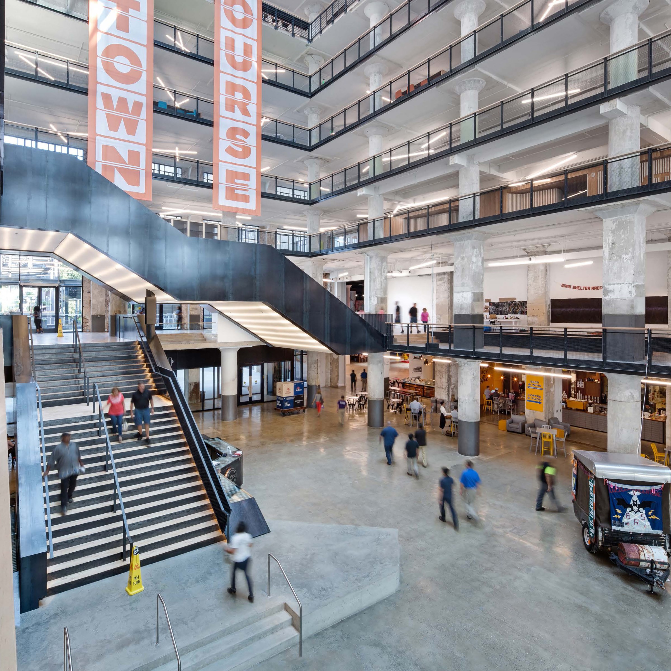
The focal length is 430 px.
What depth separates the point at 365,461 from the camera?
1470 cm

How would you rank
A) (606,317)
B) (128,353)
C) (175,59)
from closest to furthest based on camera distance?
(606,317), (128,353), (175,59)

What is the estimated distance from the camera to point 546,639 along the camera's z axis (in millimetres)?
6516

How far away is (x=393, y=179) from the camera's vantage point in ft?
62.2

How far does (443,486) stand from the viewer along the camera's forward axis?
10.0 m

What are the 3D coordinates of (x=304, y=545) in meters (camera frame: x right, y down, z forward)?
(-0.62, 4.23, 8.59)

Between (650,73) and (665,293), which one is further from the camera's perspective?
(665,293)

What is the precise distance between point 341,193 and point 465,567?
16628mm

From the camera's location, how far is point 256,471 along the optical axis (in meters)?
13.6

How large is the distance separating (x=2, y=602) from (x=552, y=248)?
848 inches

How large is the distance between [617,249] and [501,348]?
4.14 m

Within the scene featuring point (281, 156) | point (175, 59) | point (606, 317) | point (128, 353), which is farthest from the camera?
point (281, 156)

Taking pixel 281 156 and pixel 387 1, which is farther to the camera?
pixel 281 156

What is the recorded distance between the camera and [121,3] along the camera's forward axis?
12.9 m

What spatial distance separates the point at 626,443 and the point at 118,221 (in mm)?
14645

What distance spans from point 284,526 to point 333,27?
67.8 ft

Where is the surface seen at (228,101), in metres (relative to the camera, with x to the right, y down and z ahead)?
(-3.70, -8.11, 14.75)

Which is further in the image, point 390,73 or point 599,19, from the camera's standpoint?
point 390,73

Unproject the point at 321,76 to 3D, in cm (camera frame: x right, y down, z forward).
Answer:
(-67, -1287, 2119)

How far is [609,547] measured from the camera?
8.44 m

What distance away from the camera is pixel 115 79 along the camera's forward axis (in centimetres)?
1271

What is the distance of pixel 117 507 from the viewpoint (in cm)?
877

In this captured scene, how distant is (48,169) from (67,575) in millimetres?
9020
